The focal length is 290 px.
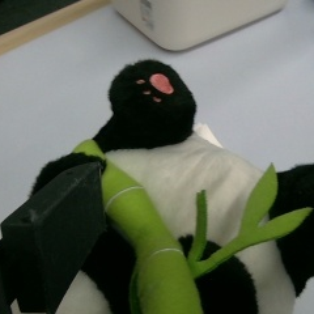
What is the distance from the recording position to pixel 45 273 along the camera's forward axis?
0.07 m

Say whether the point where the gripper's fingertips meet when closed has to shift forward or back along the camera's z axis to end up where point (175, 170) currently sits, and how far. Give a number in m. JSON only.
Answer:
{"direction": "forward", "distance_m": 0.051}

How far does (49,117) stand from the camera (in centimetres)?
32.0

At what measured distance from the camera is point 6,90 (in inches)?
13.75

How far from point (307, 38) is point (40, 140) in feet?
1.22

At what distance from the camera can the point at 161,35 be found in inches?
13.80

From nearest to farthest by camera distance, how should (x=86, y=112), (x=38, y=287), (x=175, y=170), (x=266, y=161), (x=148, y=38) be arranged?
(x=38, y=287) < (x=175, y=170) < (x=266, y=161) < (x=86, y=112) < (x=148, y=38)

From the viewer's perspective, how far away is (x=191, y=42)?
0.37 meters

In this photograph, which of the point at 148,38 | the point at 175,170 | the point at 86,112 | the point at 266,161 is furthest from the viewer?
the point at 148,38

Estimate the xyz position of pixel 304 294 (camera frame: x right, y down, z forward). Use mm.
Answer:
(109, 103, 197)

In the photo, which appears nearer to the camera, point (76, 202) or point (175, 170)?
point (76, 202)

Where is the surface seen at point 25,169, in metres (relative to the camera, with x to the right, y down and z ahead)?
(-0.121, 0.012, 0.283)

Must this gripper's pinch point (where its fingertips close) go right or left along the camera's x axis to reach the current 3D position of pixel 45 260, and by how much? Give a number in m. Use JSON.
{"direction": "left", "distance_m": 0.050}

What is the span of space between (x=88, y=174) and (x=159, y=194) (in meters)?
0.07

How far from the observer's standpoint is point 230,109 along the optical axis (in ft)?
1.02

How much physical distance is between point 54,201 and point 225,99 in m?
0.28

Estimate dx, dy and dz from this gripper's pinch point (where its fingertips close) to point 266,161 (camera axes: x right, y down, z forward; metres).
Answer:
(0.082, -0.003, 0.155)

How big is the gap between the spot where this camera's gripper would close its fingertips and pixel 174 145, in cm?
7.1

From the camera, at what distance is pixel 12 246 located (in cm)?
6.5

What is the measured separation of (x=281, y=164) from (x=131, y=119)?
0.16m

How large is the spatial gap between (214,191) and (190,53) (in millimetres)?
269

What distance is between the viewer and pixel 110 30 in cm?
40.8

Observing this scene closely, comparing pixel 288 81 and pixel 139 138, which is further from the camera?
pixel 288 81

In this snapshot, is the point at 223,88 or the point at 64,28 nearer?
the point at 223,88

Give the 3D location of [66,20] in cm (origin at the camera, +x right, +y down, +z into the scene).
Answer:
(-12.8, -19.6, 42.6)

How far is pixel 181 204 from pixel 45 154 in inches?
7.28

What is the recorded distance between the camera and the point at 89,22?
0.42 meters
